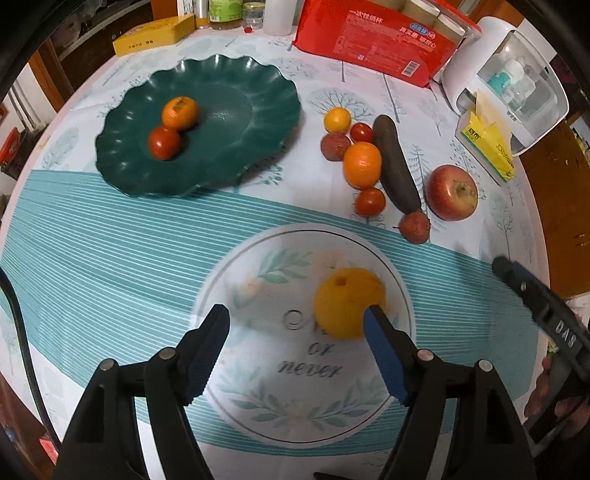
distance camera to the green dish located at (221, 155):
20 centimetres.
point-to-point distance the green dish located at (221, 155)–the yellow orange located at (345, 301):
17 centimetres.
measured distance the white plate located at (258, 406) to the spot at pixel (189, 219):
17 centimetres.
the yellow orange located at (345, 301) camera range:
14 centimetres.
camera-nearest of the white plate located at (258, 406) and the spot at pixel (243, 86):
The white plate located at (258, 406).
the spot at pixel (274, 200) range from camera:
20 centimetres.
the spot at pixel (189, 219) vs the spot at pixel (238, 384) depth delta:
3 centimetres.
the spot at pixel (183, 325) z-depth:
16 centimetres.
